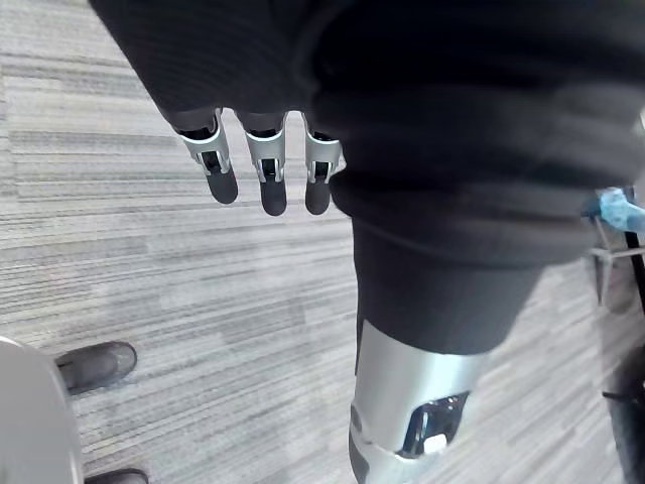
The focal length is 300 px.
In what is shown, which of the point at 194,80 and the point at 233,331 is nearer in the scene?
the point at 194,80

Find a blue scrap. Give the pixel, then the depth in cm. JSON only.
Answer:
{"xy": [613, 206], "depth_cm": 105.4}

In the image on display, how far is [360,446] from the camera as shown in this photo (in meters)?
0.103

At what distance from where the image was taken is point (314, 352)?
2.237ft

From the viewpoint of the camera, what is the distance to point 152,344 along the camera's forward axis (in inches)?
20.68

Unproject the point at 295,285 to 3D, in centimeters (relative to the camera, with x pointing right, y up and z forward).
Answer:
(-8.1, -7.8, 68.0)

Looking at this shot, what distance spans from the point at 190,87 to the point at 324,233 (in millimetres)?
670

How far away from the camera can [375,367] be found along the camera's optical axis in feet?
0.271

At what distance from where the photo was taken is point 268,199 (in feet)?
0.613

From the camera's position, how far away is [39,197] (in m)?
0.475

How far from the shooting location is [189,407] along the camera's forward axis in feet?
1.777

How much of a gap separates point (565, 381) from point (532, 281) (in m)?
1.638

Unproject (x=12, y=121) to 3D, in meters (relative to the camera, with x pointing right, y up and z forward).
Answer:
(-0.498, 0.201, 0.467)

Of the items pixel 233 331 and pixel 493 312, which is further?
pixel 233 331

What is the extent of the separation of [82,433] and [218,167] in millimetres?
547

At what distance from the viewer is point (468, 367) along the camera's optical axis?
7.6 cm

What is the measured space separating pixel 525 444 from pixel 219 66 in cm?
140.8
